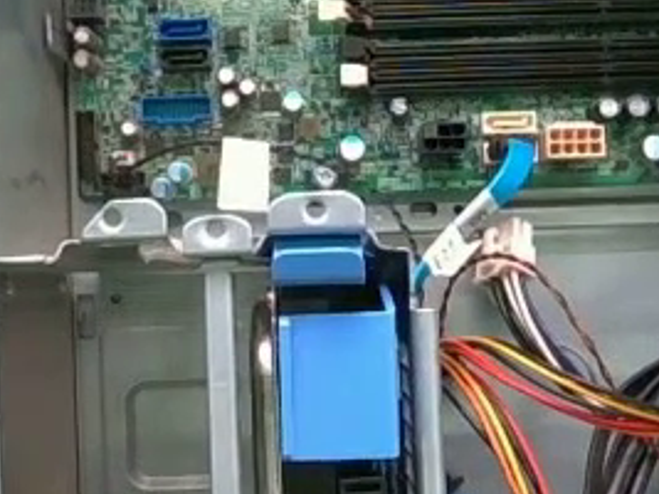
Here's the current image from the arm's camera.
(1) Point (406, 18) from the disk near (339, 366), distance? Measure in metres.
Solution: 0.172 m
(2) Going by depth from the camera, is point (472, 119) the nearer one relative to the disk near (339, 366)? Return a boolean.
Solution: false
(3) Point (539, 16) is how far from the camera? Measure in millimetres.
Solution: 321 mm
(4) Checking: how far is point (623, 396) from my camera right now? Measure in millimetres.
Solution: 269 mm
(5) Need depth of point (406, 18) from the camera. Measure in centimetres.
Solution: 32.0 cm
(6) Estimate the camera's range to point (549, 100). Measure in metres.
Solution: 0.324 m
